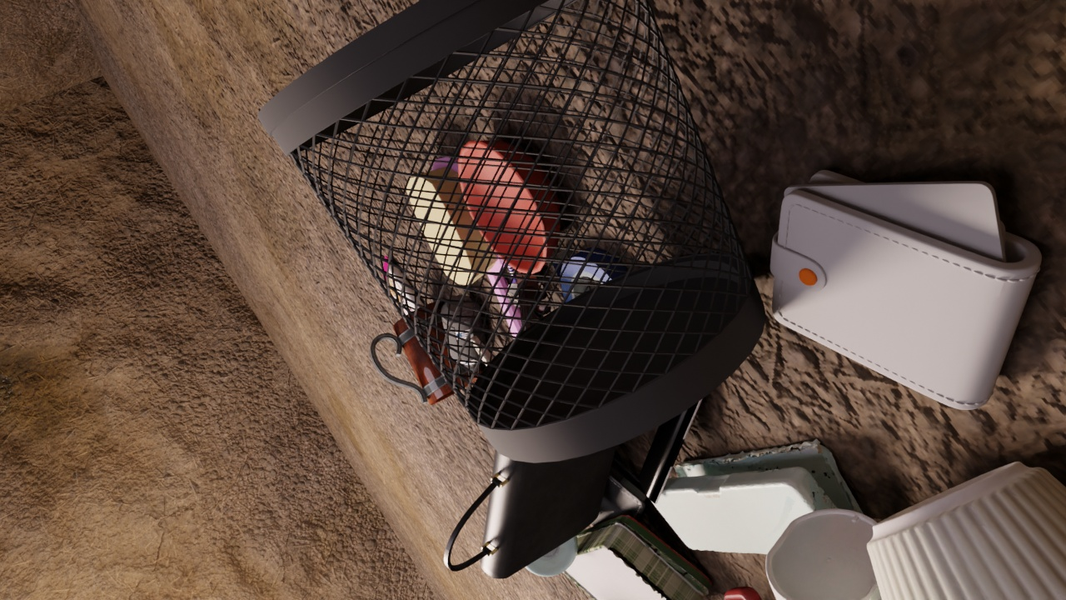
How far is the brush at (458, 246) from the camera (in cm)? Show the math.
Edge pixels: (429, 172), (513, 336)
Actual size parallel to the image plane ≈ 18.8 cm
Size in the image = √((513 − 429)² + (336 − 172)²) = 184 px
Focal length ≈ 760 px
Depth = focal length × actual size / size in the image = 760 × 18.8 / 184 = 77.7 cm
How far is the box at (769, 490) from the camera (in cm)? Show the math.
Edge pixels: (663, 517), (848, 487)
Actual size parallel to the image plane ≈ 14.2 cm
Size in the image = √((848 − 663)² + (517 − 487)²) = 187 px
Depth = focal length × actual size / size in the image = 760 × 14.2 / 187 = 57.7 cm
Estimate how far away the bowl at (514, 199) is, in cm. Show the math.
Edge pixels: (468, 141), (537, 273)
Actual size parallel to the image plane ≈ 12.6 cm
Size in the image = √((537 − 468)² + (273 − 141)²) = 149 px
Depth = focal length × actual size / size in the image = 760 × 12.6 / 149 = 64.3 cm
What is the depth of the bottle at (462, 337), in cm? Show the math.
Edge pixels: (453, 298), (473, 370)
Actual size parallel to the image plane ≈ 8.8 cm
Size in the image = √((473 − 453)² + (370 − 298)²) = 75 px
Depth = focal length × actual size / size in the image = 760 × 8.8 / 75 = 89.2 cm
